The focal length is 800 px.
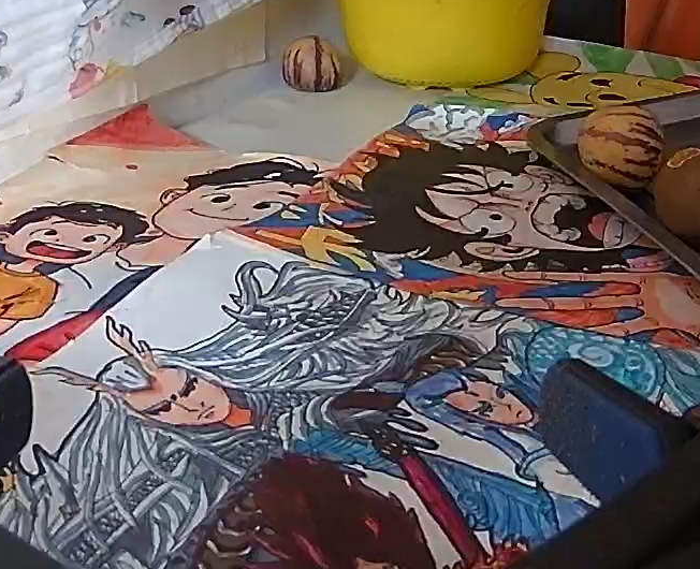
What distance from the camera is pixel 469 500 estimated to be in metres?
0.222

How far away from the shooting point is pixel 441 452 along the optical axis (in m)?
0.241

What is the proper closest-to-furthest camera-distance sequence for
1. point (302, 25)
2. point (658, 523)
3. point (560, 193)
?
point (658, 523), point (560, 193), point (302, 25)

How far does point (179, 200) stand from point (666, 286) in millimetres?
267

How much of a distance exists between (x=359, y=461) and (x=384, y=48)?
45.2 centimetres

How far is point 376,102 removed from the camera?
619 mm

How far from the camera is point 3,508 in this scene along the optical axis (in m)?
0.205

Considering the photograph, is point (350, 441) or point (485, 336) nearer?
point (350, 441)

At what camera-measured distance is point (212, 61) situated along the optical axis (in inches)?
23.11

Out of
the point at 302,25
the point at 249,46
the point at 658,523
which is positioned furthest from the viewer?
the point at 302,25

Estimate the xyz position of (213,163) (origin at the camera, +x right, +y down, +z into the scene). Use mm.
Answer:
(-88, -77, 500)

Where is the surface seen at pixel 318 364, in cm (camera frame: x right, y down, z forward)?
(-1.2, 3.0, 29.5)

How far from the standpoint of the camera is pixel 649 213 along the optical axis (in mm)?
408

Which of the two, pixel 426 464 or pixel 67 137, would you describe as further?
pixel 67 137

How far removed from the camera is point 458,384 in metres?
0.276

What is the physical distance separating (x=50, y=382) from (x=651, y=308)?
0.815 ft

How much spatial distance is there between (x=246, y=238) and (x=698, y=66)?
53.2 centimetres

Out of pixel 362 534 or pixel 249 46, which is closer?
pixel 362 534

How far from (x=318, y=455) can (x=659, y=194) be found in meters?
0.229

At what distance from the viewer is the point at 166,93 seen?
54.5cm

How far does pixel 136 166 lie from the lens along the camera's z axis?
48.4 cm

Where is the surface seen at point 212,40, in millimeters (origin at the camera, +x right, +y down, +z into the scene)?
(-104, -185, 578)

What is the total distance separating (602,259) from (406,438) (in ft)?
0.574
